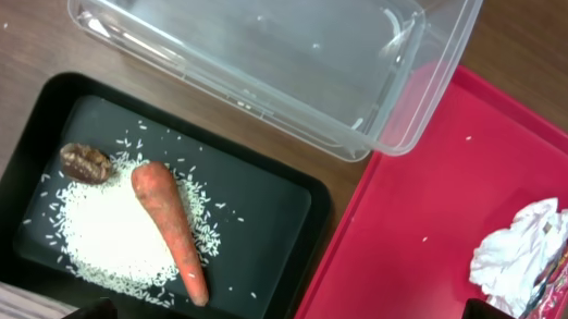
### A gripper sweeps horizontally across the image from the right edge to the left edge. Which does it pass first, the carrot located at (171, 231) or the brown scrap located at (85, 162)?
The carrot

### With x increasing rightward, is the step dx from the image centre to the brown scrap located at (85, 162) positive?
No

### Seen from the wrist camera, if the gripper carried a box over to the carrot located at (171, 231), which way would the gripper move, right or left?
Left

